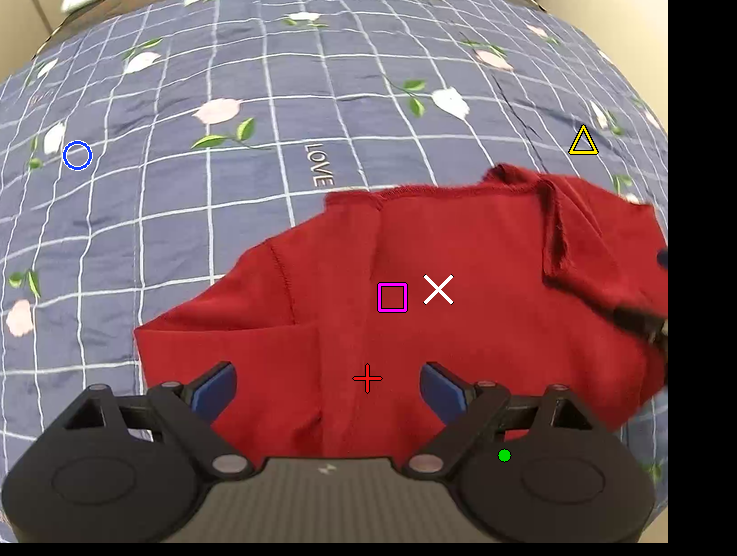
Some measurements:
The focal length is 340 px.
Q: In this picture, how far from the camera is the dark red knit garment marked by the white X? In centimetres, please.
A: about 23.0 cm
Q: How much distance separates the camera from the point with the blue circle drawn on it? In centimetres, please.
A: about 29.8 cm
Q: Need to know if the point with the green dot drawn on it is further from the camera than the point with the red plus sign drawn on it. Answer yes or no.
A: no
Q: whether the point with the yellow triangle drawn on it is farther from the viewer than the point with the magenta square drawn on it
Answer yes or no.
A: yes
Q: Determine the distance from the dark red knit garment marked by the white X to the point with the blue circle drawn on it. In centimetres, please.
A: about 42.1 cm
